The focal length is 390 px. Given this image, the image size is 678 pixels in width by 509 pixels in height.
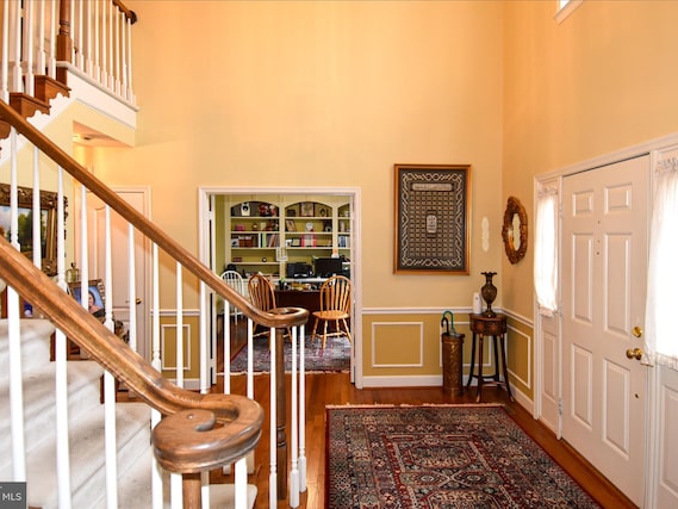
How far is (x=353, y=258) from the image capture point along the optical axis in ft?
13.9

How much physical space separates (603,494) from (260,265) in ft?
21.0

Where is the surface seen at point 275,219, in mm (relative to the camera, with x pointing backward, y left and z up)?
(-7802, 1284, 700)

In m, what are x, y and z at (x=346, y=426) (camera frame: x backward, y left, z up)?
(-3.25, -0.06, -1.44)

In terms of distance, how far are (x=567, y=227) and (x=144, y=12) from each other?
4.51 m

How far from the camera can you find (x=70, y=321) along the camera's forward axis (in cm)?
85

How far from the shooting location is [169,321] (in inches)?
162

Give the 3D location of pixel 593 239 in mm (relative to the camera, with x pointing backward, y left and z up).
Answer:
(-2735, -1753, 107)

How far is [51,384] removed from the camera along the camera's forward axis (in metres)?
1.67

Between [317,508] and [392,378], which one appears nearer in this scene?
[317,508]

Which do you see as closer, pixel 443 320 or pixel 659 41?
pixel 659 41

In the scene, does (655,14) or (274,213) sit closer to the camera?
(655,14)

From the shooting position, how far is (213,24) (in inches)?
158

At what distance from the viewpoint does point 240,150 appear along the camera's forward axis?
4.07 meters

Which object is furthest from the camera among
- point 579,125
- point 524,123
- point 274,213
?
point 274,213

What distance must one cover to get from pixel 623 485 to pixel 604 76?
2.60 meters

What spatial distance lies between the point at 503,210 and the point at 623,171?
5.64 feet

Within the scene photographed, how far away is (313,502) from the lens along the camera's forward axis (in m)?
2.27

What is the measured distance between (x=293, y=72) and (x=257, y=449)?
3.59 metres

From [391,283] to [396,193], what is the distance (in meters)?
0.96

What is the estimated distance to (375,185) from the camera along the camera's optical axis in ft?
13.7

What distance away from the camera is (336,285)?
567 cm

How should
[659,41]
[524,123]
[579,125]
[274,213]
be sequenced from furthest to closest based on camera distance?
[274,213] > [524,123] > [579,125] > [659,41]
